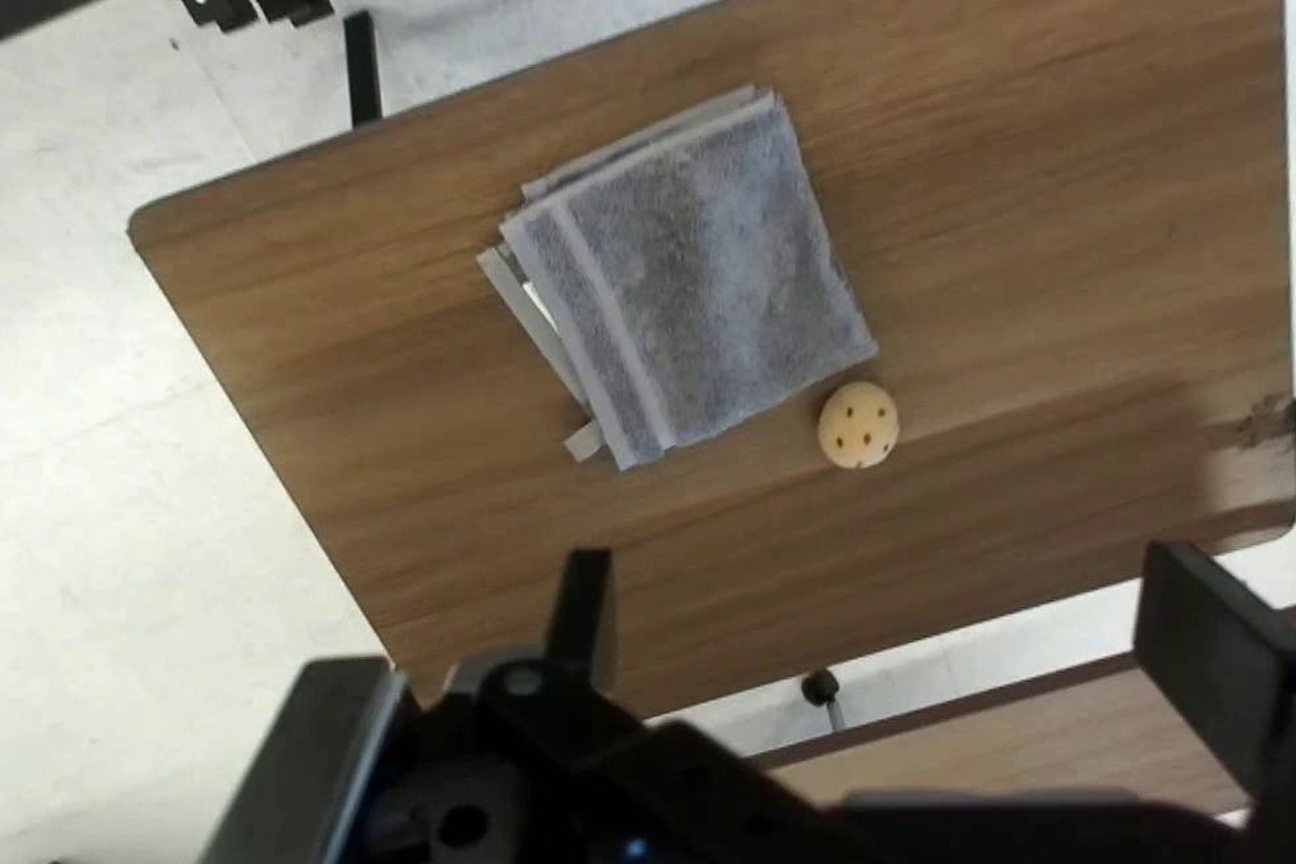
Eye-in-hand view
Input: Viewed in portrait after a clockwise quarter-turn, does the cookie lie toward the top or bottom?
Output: bottom
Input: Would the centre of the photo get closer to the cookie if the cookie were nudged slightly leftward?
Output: yes
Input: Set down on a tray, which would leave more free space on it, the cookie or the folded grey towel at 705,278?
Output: the cookie
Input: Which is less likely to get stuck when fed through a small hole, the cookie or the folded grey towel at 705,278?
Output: the cookie
